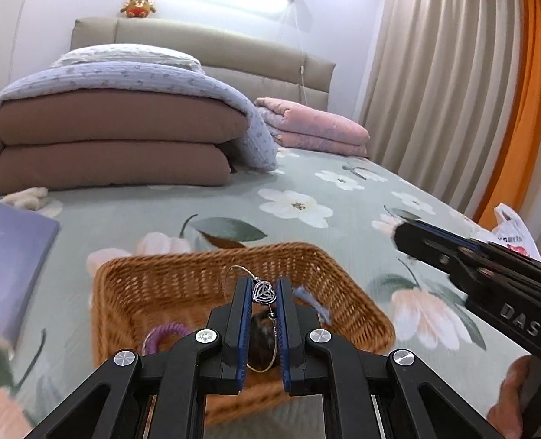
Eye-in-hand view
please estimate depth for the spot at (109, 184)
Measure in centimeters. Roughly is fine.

It's 52 centimeters away.

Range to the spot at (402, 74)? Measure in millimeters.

1721 millimeters from the camera.

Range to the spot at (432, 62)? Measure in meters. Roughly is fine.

That's 1.44 meters.

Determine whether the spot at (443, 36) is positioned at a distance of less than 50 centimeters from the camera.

no

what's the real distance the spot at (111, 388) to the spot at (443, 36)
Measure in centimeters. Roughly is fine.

That's roughly 230 centimeters.

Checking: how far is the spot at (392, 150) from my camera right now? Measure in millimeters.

Roughly 1927 millimeters from the viewpoint.

